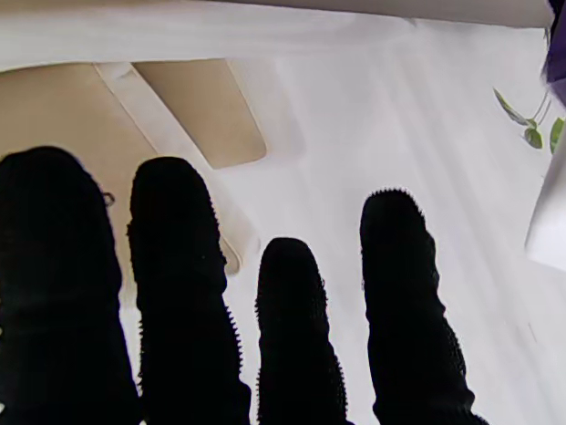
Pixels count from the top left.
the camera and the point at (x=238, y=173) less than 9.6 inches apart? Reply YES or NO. NO
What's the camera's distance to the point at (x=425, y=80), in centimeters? ~65.8 centimeters
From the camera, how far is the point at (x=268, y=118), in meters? ~0.510 meters
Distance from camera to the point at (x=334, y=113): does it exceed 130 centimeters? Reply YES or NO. NO
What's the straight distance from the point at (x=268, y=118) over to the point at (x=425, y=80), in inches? ~10.3 inches
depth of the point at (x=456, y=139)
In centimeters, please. ~65.6 centimeters
